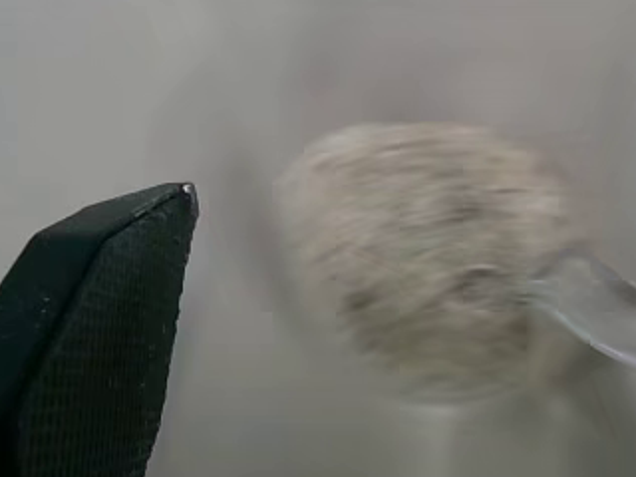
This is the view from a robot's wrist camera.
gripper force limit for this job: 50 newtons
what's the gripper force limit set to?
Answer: 50 newtons
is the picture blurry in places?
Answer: yes, much of the picture is blurred.
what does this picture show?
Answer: a dark textured gripper finger is on the left, with a blurry lumpy beige mass and a shiny, translucent-looking object touching it on the right.
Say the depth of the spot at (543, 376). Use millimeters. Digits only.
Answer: 123
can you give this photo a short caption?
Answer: a blurry view of a beige, grainy mound on a pale surface beside a black gripper finger.
